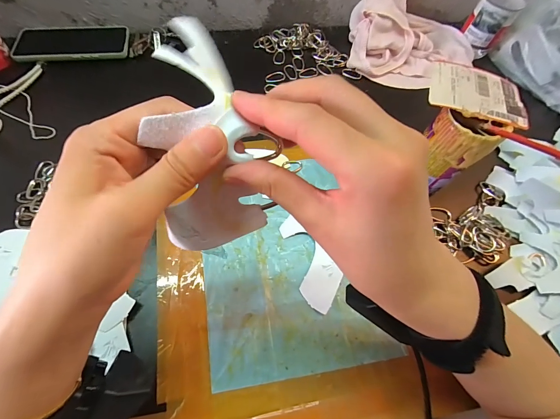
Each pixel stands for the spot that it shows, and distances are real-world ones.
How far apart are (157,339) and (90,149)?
0.237 meters

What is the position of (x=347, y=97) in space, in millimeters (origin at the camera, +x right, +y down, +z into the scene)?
(29, -50, 126)

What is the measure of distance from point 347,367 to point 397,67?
0.461 metres

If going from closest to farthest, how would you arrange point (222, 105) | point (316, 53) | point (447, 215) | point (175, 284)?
point (222, 105), point (175, 284), point (447, 215), point (316, 53)

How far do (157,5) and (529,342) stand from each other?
631 millimetres

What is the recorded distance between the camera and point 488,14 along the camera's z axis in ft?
1.474

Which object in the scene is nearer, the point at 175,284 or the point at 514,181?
the point at 175,284

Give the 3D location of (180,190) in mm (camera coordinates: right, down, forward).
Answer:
(-46, -9, 132)

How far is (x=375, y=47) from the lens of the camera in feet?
1.568

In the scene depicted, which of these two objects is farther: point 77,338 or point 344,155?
point 77,338

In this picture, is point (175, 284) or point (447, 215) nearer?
point (175, 284)

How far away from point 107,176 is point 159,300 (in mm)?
220

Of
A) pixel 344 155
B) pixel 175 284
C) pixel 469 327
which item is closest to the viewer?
pixel 344 155

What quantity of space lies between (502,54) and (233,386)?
2.146 feet

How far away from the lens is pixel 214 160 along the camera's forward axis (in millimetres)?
137

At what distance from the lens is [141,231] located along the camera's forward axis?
0.412 ft

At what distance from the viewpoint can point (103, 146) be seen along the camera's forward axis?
0.127 m

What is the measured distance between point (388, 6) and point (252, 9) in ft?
0.747

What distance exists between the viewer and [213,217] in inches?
6.88

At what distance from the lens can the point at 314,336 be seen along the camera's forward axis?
311 mm

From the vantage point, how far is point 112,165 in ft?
0.432

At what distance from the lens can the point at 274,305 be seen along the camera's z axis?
32.0cm

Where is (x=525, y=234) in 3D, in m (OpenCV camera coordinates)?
(0.306, 0.031, 0.370)
